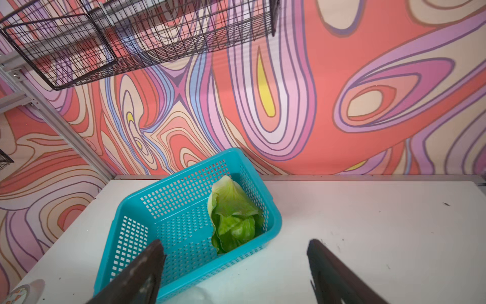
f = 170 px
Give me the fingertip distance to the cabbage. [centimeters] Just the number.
24.2
